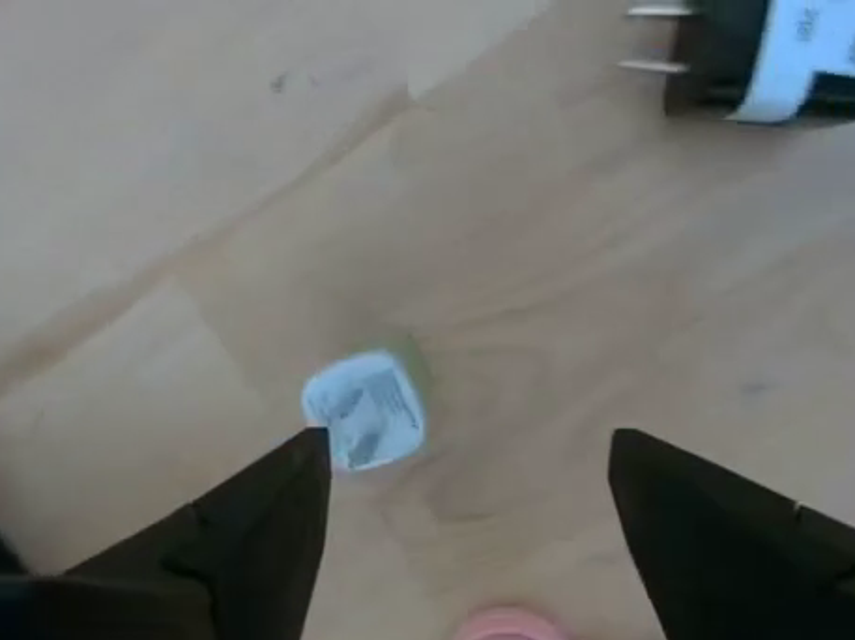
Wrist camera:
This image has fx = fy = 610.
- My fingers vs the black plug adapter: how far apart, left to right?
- Right by 2.7 inches
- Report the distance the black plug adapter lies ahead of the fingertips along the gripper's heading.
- 1.9 inches
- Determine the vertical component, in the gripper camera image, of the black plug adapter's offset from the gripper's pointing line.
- Up by 2.7 inches
